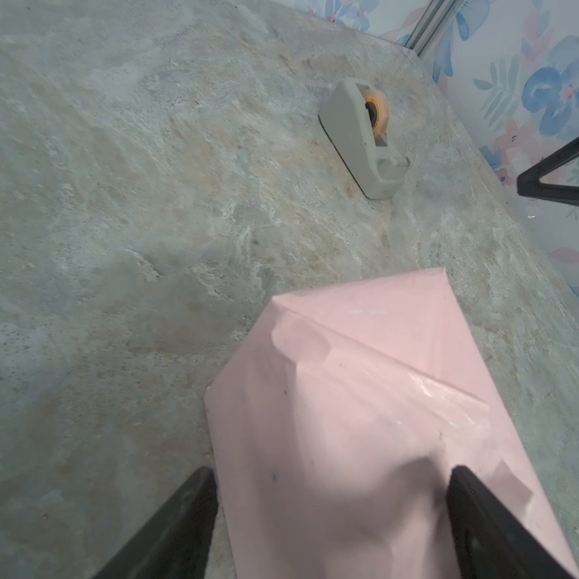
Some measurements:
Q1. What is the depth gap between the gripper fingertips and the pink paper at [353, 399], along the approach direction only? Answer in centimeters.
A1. 1.1

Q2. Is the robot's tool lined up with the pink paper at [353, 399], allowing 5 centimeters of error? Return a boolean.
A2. true

